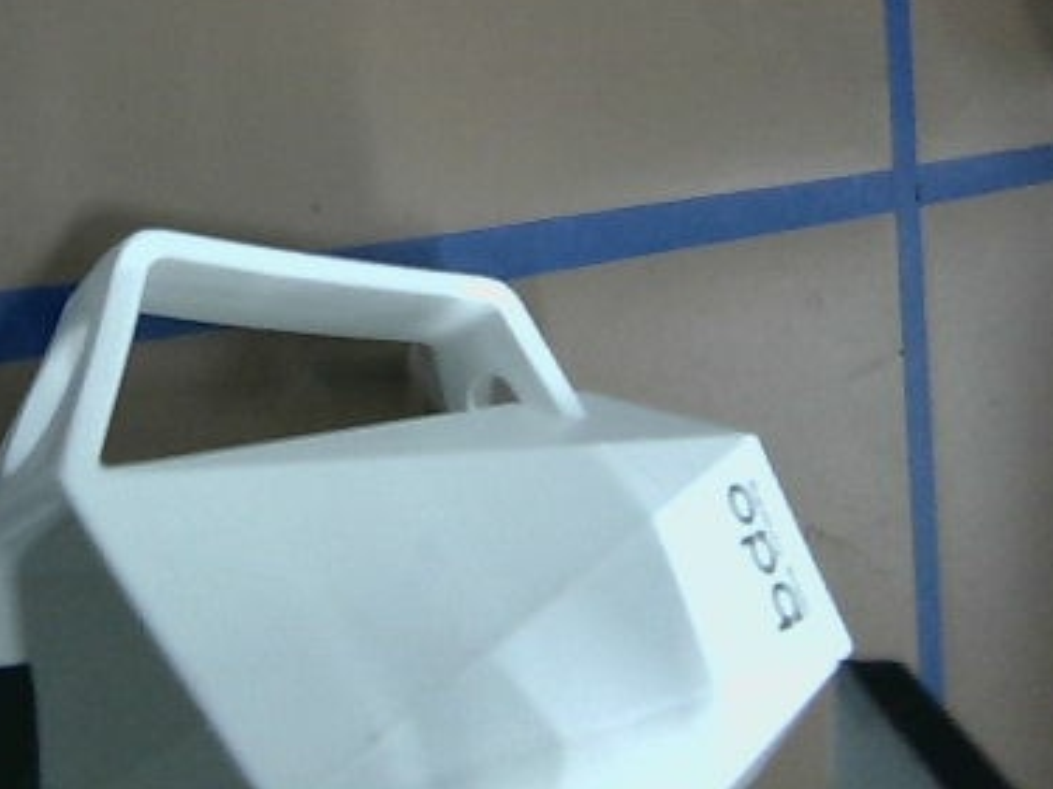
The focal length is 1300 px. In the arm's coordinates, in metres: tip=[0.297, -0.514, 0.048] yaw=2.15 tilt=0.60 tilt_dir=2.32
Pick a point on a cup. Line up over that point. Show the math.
Cup: at (386, 630)
Spot straight below the gripper: (439, 678)
Gap right in the image: about -0.019 m
Gap up in the image: about 0.013 m
Image right, in the arm's axes = (cos(yaw), sin(yaw)) = (cos(2.15), sin(2.15)) = (-0.547, 0.837)
Image up, in the arm's axes = (-sin(yaw), cos(yaw)) = (-0.837, -0.547)
Move = gap right * image right + gap up * image up = -0.019 * (-0.547, 0.837) + 0.013 * (-0.837, -0.547) = (0.000, -0.023) m
Goal = tip + move = (0.297, -0.514) + (0.000, -0.023) = (0.297, -0.537) m
Length of the move = sqrt(0.000^2 + (-0.023)^2) = 0.023 m
Lined up before the move (within 0.02 m)? 0.023 >= 0.02, so no
